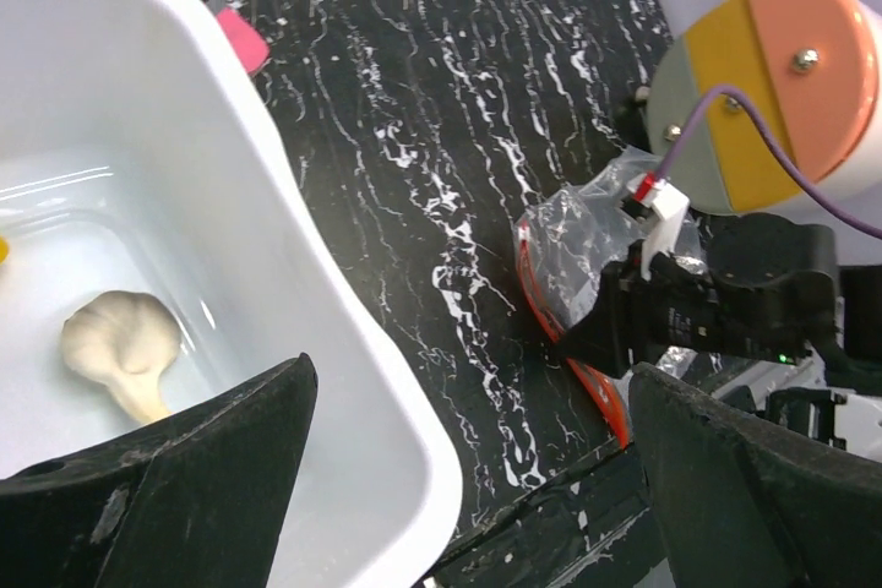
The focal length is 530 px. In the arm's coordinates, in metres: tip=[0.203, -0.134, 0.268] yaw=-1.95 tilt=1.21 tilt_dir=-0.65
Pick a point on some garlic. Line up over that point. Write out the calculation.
Garlic: at (123, 333)
Spot straight below the gripper: (249, 403)
Gap right in the picture ≈ -0.079 m
Gap up in the picture ≈ 0.035 m
Picture right, in the arm's axes = (cos(yaw), sin(yaw)) = (cos(-1.95), sin(-1.95)) = (-0.370, -0.929)
Picture up, in the arm's axes = (-sin(yaw), cos(yaw)) = (0.929, -0.370)
Move = gap right × picture right + gap up × picture up = -0.079 × (-0.370, -0.929) + 0.035 × (0.929, -0.370) = (0.062, 0.060) m
Goal = tip + move = (0.203, -0.134) + (0.062, 0.060) = (0.265, -0.074) m
Length of the move = √(0.062² + 0.060²) = 0.086 m
Lined up before the move (within 0.02 m)? 0.086 ≥ 0.02, so no
